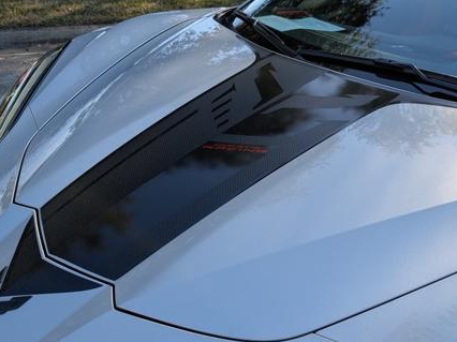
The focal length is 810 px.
1. Which has the larger depth value, the carbon fiber hood insert at [201, 162] or the windshield at [439, 6]?
1: the carbon fiber hood insert
2: the windshield
2: the windshield
2. The windshield wiper at [406, 71] closer than pixel [347, 18]?
1: Yes
2: No
1: Yes
3. Which would the camera see as farther away: pixel [215, 117] or pixel [271, 286]?
1: pixel [271, 286]
2: pixel [215, 117]
2: pixel [215, 117]
4. Find the distance between pixel [382, 276] and the camera.
1: 1.42 m
2: 0.85 m
1: 1.42 m
